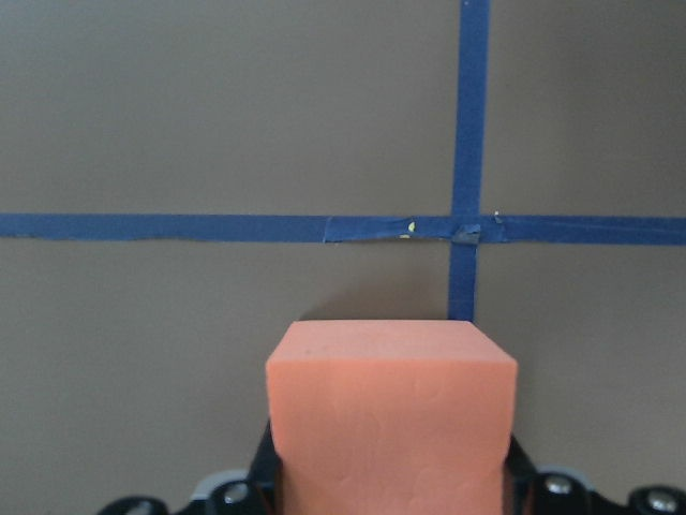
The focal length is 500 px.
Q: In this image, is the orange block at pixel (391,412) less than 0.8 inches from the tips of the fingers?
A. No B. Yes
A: A
